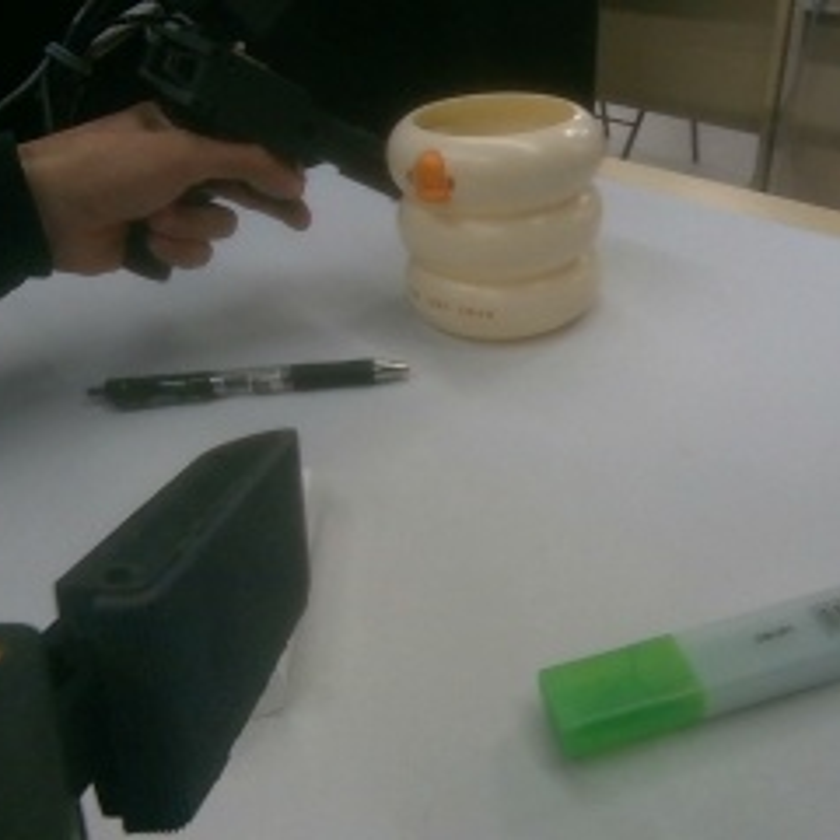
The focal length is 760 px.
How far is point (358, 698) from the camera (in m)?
0.221
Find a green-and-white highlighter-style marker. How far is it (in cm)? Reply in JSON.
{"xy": [638, 691], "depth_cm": 20.2}
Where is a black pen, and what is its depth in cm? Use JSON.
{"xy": [162, 390], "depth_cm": 34.3}
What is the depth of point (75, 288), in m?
0.440
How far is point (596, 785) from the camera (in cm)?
19.8
